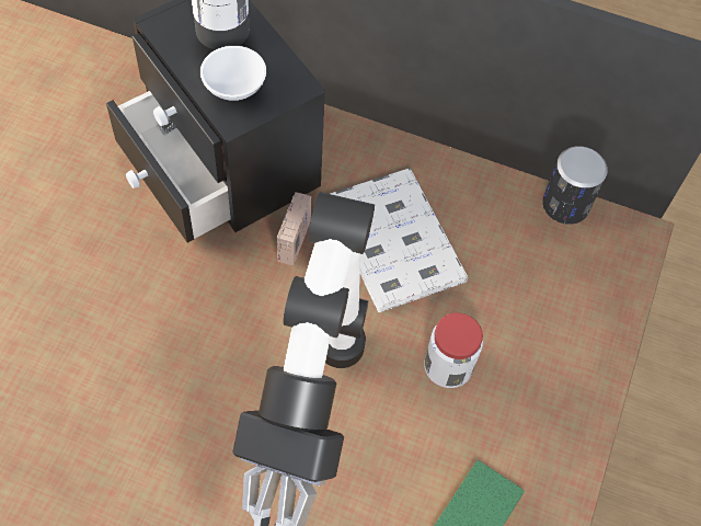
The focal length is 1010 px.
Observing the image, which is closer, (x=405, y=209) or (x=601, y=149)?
(x=405, y=209)

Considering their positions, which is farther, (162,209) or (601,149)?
(601,149)

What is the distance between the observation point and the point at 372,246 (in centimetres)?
151.5

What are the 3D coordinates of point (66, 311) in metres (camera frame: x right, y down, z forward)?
(-0.411, 0.070, 1.454)

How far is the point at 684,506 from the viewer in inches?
87.99

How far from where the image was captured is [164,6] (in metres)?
1.45

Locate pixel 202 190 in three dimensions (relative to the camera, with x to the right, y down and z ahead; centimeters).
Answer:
(-22.8, -11.2, 155.1)

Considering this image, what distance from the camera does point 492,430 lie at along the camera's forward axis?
139.8cm

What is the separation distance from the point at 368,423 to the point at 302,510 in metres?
0.39

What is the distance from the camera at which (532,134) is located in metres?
1.77

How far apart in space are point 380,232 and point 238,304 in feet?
0.79

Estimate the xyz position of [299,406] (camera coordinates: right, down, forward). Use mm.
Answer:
(-51, 142, 1002)

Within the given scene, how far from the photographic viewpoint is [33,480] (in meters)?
1.33

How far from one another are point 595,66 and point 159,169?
0.69m

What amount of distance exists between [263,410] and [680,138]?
37.21 inches

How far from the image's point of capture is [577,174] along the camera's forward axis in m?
1.48

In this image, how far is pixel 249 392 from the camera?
1.41 meters

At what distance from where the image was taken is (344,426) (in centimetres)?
138.9

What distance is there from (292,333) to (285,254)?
0.47 metres

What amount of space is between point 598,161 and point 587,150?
0.02 meters
